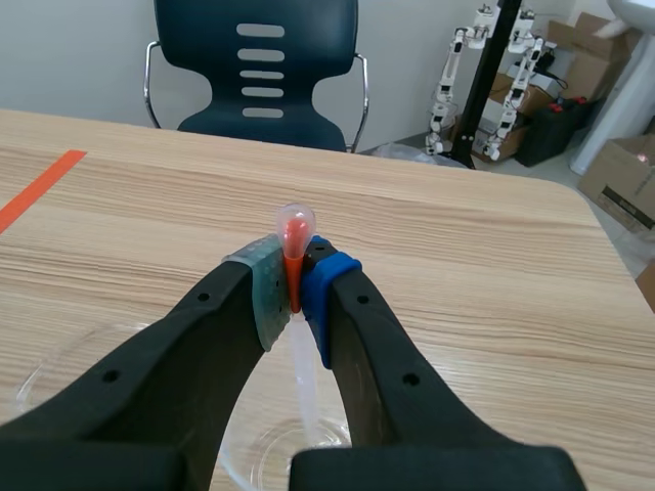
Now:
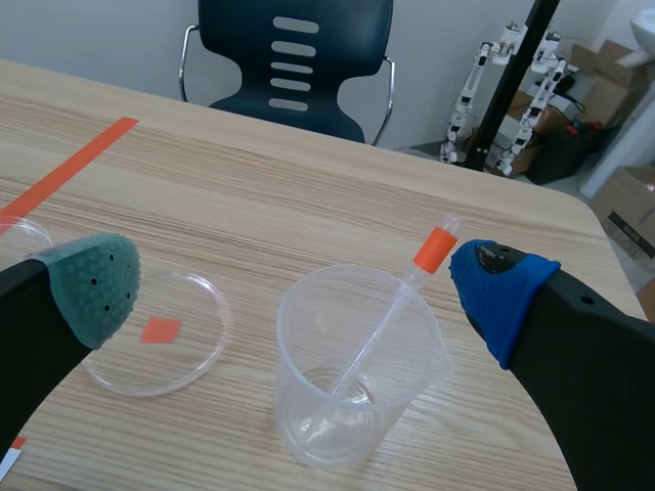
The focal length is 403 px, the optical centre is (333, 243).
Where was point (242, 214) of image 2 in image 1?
[200, 245]
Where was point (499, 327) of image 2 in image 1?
on the gripper
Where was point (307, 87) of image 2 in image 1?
[280, 93]
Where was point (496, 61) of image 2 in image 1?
[472, 46]
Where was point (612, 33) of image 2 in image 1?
[587, 5]
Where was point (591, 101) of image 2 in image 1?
[572, 77]
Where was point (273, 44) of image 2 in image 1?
[240, 52]
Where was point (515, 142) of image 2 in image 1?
[500, 126]
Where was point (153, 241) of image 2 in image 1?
[101, 289]
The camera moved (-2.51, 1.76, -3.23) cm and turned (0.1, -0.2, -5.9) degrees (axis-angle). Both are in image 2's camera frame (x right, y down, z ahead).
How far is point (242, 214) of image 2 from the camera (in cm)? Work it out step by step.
In image 1: (200, 245)
Lens distortion: small
Without the rotation = (200, 245) rotated by (-0.1, 0.2, 5.9) degrees = (202, 232)
Parallax in x = 202 - 242 = -40 px
Pixels from centre = 202 - 333 = -131 px
Depth = (focal length × move right - pixels from centre × move ahead) / parallax = (403 × (-2.51) - (-131) × (-3.23)) / (-40) = (-1011.53 - 423.13) / (-40) = -1434.66 / (-40) = 35.9 cm
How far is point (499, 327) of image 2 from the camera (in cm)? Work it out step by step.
In image 1: it moves with the camera, so can't triangulate
Depth ≈ 9.6 cm
